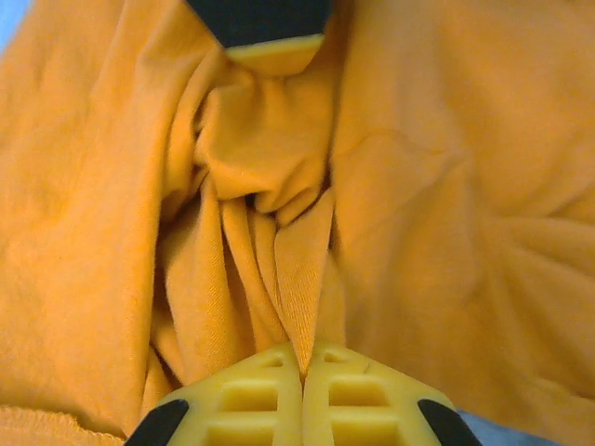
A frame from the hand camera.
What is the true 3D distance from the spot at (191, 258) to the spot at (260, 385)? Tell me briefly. Best guess: 5.3 centimetres.
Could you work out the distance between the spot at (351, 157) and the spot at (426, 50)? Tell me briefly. Around 7.2 centimetres, point to point.
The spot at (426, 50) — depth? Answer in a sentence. The depth is 16.5 centimetres.
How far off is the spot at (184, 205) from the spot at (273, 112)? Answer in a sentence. My estimate is 4.8 centimetres.
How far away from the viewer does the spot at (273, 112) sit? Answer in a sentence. The depth is 13.6 centimetres.
